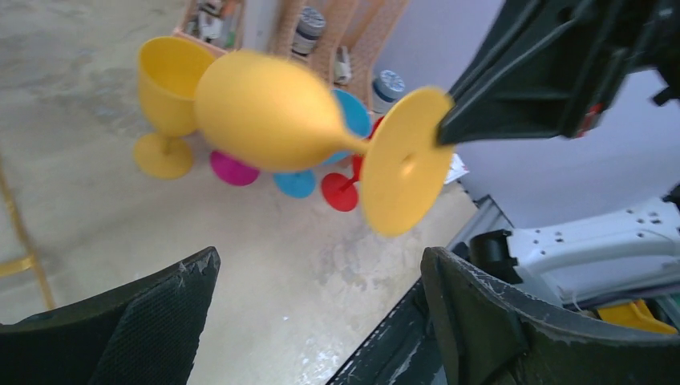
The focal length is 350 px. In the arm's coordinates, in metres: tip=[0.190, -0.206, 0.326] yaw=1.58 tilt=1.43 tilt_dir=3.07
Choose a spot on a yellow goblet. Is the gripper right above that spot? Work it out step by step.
Yellow goblet: at (176, 60)
Going straight down, the gripper lands at: (196, 356)
Gap right in the image ≈ -0.110 m
Gap up in the image ≈ 0.271 m
Image right, in the arm's axes = (cos(yaw), sin(yaw)) = (cos(1.58), sin(1.58)) = (-0.009, 1.000)
Image up, in the arm's axes = (-sin(yaw), cos(yaw)) = (-1.000, -0.009)
Move = gap right × image right + gap up × image up = -0.110 × (-0.009, 1.000) + 0.271 × (-1.000, -0.009) = (-0.270, -0.112) m
New position = tip + move = (0.190, -0.206) + (-0.270, -0.112) = (-0.080, -0.318) m
Length of the move = √((-0.270)² + (-0.112)²) = 0.292 m
Lined up (within 0.02 m)? 0.292 ≥ 0.02, so no
